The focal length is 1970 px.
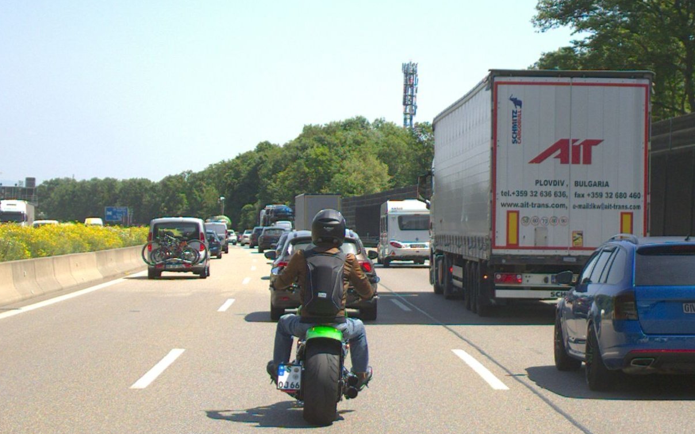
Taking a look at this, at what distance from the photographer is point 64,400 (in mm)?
17314

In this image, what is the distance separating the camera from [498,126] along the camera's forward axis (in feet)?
109

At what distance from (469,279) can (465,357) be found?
59.9ft

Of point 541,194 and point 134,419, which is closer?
point 134,419

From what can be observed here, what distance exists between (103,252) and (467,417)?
129ft

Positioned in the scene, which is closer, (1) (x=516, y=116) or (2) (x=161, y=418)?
(2) (x=161, y=418)

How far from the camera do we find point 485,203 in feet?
118

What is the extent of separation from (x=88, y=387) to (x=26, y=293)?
66.6ft

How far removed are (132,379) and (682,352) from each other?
5.64 m

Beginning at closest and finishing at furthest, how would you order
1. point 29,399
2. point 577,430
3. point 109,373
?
point 577,430 < point 29,399 < point 109,373

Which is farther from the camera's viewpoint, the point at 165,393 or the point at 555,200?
the point at 555,200

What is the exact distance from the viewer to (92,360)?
22.2 metres

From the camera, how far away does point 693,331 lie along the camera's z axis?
17201 millimetres

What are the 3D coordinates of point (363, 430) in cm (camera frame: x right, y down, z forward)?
(12, 160, 1486)

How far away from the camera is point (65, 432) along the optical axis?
14585mm

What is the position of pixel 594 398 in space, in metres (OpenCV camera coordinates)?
(2.25, 1.64, 17.86)

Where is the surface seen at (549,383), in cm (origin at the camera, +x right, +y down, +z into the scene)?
(200, 163, 1937)

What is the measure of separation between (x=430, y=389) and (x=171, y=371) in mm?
3103

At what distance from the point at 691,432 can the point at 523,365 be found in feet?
22.5

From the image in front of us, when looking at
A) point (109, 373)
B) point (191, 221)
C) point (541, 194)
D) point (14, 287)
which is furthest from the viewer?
point (191, 221)

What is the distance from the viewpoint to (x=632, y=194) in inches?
1219

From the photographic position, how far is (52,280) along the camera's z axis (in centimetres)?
4319

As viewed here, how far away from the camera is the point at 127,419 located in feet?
51.2
